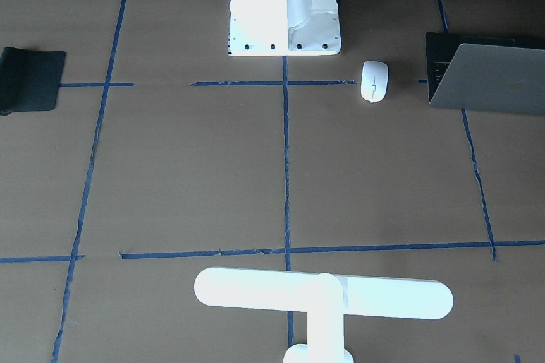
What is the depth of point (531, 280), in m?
0.834
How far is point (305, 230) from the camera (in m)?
0.851
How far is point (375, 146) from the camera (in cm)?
93.8
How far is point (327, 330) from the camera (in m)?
0.436
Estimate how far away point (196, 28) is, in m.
1.055
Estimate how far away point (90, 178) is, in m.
0.880
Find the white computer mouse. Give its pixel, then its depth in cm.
(373, 88), 97.3 cm
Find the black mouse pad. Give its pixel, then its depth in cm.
(45, 68), 98.3 cm
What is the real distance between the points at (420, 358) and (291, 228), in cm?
33.2
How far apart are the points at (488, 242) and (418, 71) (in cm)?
43.0
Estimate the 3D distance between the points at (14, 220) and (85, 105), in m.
0.282
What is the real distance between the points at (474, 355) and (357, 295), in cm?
42.4
